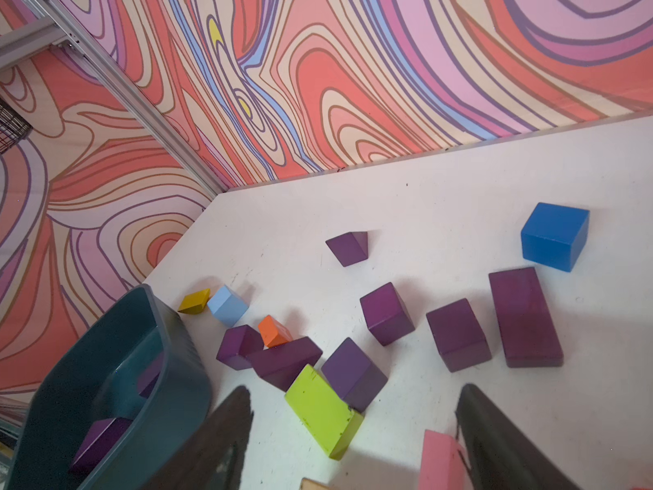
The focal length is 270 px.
Which word wrongly describes where the lime-green block near (332, 422) is relative to the purple cube near (460, 341), right or left?
right
From the camera's view, which side of the purple cube near (460, 341) faces away from the lime-green block near (332, 422), right or left, so a sideways reach there won't hit the lime-green block near (332, 422)?
right
